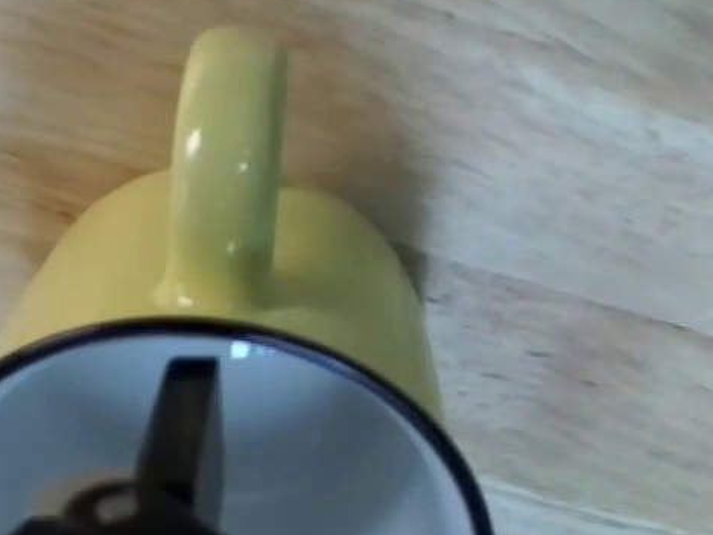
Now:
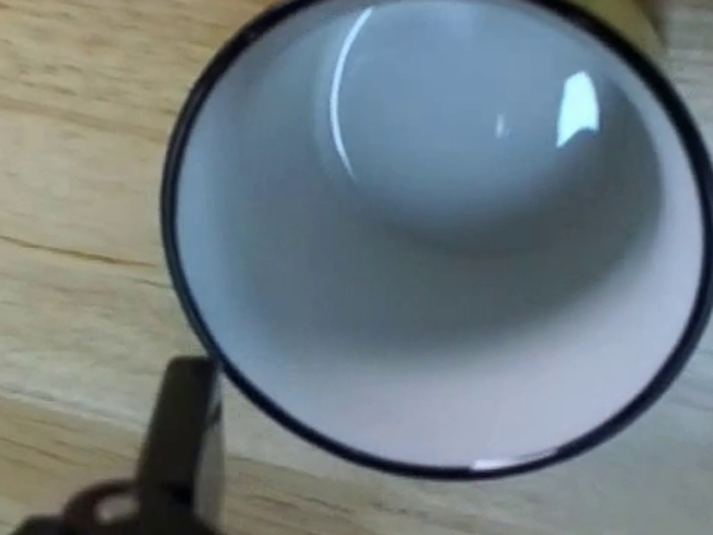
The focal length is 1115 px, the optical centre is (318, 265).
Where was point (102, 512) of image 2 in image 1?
on the gripper
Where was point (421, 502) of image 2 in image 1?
out of view
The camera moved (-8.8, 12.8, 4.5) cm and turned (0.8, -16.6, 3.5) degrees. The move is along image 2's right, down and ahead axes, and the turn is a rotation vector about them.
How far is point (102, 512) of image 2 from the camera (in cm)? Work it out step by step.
Match in image 1: it moves with the camera, so can't triangulate
Estimated depth ≈ 11.3 cm
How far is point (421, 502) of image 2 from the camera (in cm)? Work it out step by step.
Match in image 1: out of view, so can't triangulate
Estimated depth ≈ 32.1 cm
